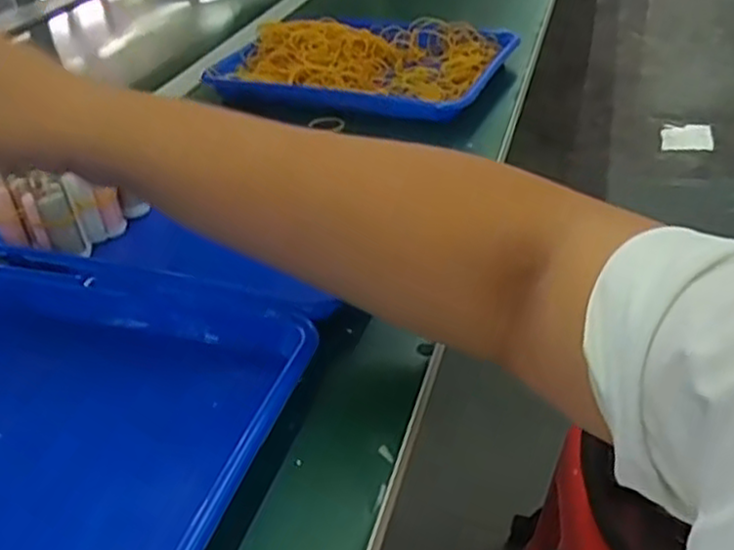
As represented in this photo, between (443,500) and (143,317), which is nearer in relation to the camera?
(143,317)

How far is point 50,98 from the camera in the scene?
38.0 cm

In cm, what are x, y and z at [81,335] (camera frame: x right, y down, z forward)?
(-18.9, 4.0, 47.7)

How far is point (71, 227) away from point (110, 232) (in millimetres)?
42

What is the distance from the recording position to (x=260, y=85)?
80.0cm

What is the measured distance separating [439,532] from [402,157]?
97.0 cm

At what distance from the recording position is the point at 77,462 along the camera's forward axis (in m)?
0.415

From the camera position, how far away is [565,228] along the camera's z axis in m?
0.364

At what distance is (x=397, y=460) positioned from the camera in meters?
0.392

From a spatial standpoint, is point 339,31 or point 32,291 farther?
point 339,31

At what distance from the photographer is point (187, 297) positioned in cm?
48.4

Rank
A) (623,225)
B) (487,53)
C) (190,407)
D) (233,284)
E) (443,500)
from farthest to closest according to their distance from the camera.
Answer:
1. (443,500)
2. (487,53)
3. (233,284)
4. (190,407)
5. (623,225)

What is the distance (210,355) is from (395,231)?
15.6 centimetres

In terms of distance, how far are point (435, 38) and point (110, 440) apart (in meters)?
0.661

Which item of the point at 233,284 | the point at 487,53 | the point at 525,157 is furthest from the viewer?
the point at 525,157

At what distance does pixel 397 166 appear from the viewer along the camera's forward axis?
38.6 cm

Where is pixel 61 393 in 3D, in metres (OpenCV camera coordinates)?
(-0.191, 0.074, 0.449)

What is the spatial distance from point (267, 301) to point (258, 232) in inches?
3.14

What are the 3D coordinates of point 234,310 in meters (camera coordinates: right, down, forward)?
(-0.088, 0.023, 0.472)

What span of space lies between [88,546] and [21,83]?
0.801 feet

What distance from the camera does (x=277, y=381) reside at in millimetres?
437

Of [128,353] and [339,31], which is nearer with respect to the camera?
[128,353]

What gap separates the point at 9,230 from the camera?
56.1 centimetres
